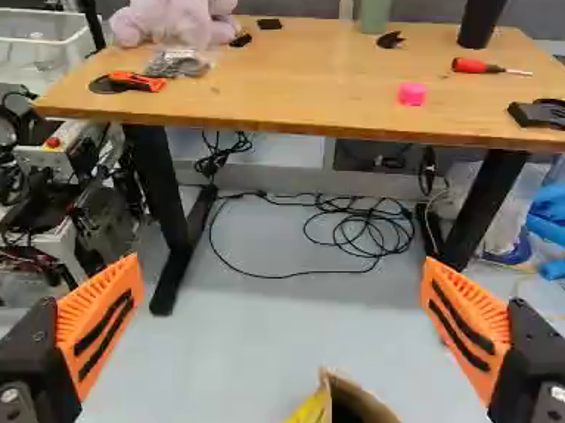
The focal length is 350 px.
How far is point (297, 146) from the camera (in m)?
1.373
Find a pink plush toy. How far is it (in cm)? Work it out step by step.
Position in the image: (183, 9)
Edges: (130, 2), (236, 2)
Apparent span = 236 - 130 = 106 px
Real span ≈ 24.4 cm
Depth = focal length * real span / apparent span = 350 * 24.4 / 106 = 80.6 cm
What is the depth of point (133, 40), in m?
0.821
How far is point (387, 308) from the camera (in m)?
1.106
